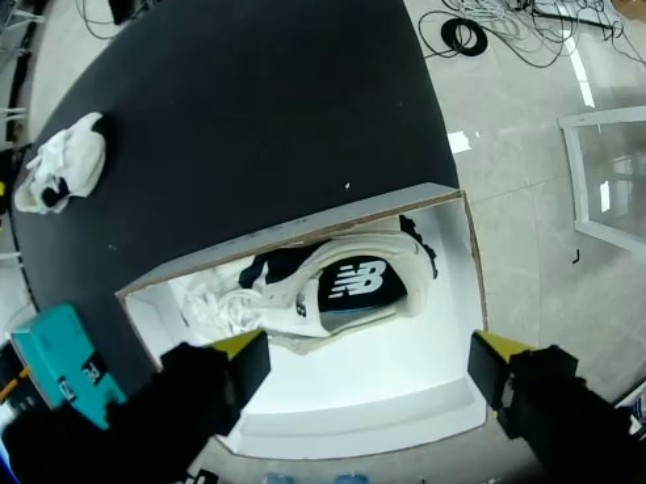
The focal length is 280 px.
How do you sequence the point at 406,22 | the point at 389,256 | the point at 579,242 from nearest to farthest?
the point at 389,256
the point at 406,22
the point at 579,242

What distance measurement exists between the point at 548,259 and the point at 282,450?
1351mm

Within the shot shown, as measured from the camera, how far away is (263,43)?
262mm

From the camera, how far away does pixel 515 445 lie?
1386mm

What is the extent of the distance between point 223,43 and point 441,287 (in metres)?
0.409

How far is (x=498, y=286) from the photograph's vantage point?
107.5cm

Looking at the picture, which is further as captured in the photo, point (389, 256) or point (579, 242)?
point (579, 242)

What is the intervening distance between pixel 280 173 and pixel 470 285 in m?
0.226

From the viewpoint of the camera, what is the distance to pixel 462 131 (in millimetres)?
936

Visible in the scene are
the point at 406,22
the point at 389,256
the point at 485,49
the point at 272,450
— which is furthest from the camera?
the point at 485,49

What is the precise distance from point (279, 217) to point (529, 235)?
3.908 ft

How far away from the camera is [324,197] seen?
29.8cm

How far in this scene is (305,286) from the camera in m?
0.218

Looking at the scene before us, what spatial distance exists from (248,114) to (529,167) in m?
1.175

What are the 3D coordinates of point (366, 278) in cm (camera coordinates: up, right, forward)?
(-3.5, 4.2, 26.0)

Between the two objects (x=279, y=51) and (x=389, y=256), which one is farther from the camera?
(x=279, y=51)

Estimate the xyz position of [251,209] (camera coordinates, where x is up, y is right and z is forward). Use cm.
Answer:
(3.7, -8.4, 31.3)

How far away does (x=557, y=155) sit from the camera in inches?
34.57

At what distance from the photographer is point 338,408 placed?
372 millimetres

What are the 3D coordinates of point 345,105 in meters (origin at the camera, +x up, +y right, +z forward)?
(0.146, 0.021, 0.271)

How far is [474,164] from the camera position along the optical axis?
963 mm

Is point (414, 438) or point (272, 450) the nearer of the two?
point (414, 438)

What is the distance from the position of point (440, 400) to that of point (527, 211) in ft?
3.439
